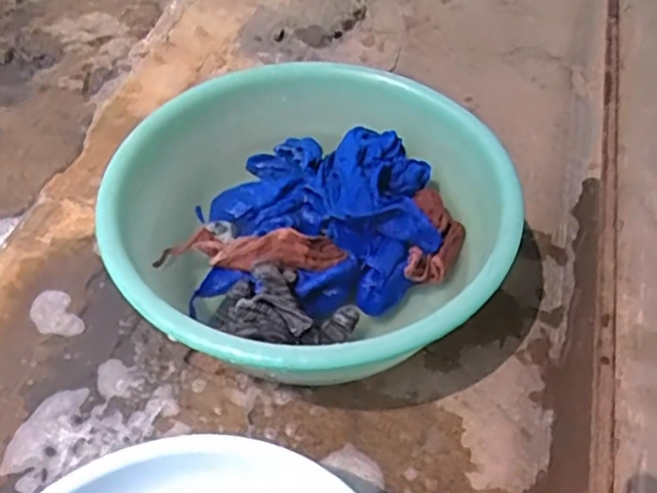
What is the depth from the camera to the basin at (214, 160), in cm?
62.0
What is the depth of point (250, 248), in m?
0.586
